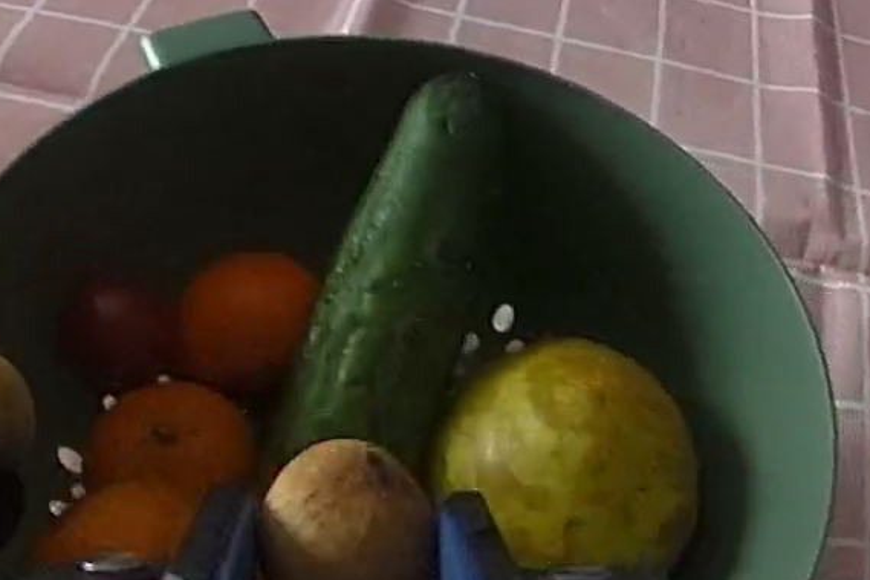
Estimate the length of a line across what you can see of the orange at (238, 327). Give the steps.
Physical size ≈ 3.6 cm
Opposite edges: (219, 387), (264, 252)
Size in pixels = sqrt((264 - 219)^2 + (387 - 252)^2) = 142 px
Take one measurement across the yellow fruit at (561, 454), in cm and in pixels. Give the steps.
Physical size ≈ 5.9 cm
Opposite edges: (435, 454), (694, 454)
Size in pixels = 694 - 435 = 259 px
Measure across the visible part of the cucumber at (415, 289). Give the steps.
Physical size ≈ 3.8 cm
Opposite edges: (335, 255), (483, 318)
Size in pixels = sqrt((483 - 335)^2 + (318 - 255)^2) = 161 px
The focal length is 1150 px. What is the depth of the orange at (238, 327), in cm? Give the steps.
Depth = focal length * physical size / size in pixels = 1150 * 3.6 / 142 = 29.2 cm
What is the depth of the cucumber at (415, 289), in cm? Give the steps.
Depth = focal length * physical size / size in pixels = 1150 * 3.8 / 161 = 27.1 cm
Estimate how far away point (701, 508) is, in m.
0.257
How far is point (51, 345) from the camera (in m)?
0.277
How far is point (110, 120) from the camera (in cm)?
27.3
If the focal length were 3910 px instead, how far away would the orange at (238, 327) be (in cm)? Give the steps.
Depth = focal length * physical size / size in pixels = 3910 * 3.6 / 142 = 99.1 cm
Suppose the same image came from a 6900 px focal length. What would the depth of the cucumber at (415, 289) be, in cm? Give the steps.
Depth = focal length * physical size / size in pixels = 6900 * 3.8 / 161 = 162.9 cm
